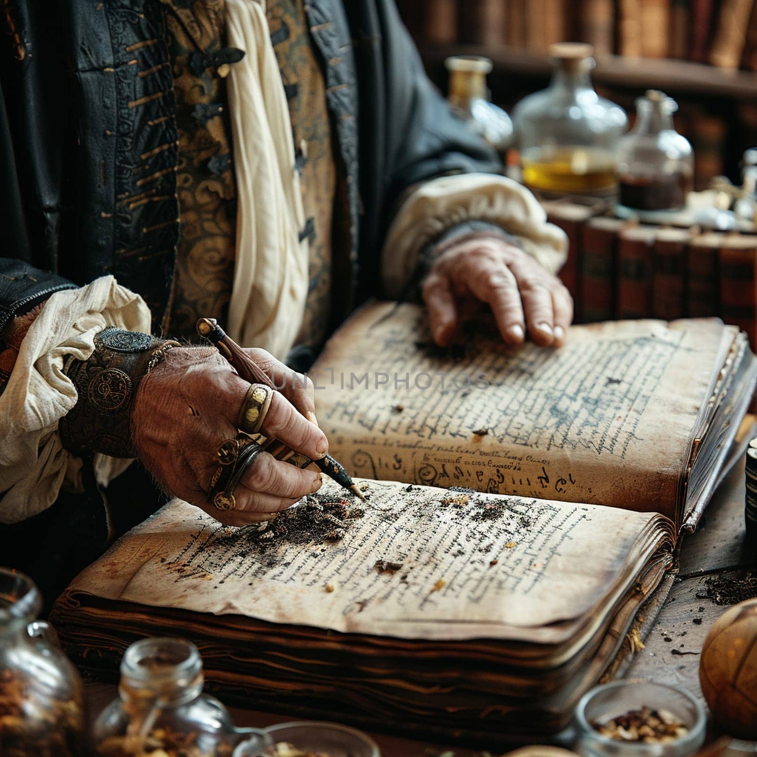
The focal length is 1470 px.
<question>What distance is the white linen sleeve at 462,208 from the camera at, in feet?</question>
<answer>3.9</answer>
<question>What distance is the open book at 384,604 from the camera at, in feet?</question>
<answer>2.5</answer>
<question>What distance is the glass bottle at 569,128 from the camera at, in feet?</question>
<answer>4.9</answer>
<question>What distance is the jar of dark liquid at 654,159 from the camera at, in feet?</question>
<answer>4.6</answer>
